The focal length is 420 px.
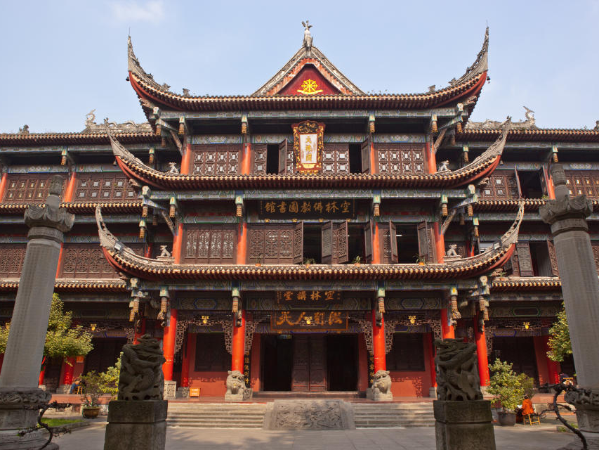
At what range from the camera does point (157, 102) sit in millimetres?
18153

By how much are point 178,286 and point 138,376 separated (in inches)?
387

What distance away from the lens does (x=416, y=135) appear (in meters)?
18.6

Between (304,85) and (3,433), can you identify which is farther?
(304,85)

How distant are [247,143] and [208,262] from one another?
5.54 meters

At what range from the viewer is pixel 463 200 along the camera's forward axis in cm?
1686

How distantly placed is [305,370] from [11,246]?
48.1ft

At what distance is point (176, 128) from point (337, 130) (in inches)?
284

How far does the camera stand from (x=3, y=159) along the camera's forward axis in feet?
67.3

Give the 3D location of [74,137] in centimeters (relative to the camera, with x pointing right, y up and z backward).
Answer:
(-1065, 415, -1994)

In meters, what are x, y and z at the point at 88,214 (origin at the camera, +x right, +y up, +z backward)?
(-9.69, 0.50, -19.33)

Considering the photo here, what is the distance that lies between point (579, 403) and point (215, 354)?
13.8 meters

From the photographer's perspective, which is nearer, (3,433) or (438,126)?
(3,433)

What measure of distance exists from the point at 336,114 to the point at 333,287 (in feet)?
24.9

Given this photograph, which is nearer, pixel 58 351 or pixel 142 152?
pixel 58 351

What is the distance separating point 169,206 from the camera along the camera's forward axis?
1758 centimetres

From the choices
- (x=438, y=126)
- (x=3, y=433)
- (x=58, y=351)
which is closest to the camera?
(x=3, y=433)

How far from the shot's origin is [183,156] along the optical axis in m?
18.6

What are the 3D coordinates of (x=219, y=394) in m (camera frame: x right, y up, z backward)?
(-3.24, -6.84, -16.96)

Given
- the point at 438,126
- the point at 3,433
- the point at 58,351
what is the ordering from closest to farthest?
the point at 3,433 → the point at 58,351 → the point at 438,126

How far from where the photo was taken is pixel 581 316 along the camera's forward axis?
709 cm

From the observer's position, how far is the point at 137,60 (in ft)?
59.7

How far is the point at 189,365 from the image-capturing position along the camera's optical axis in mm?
17381
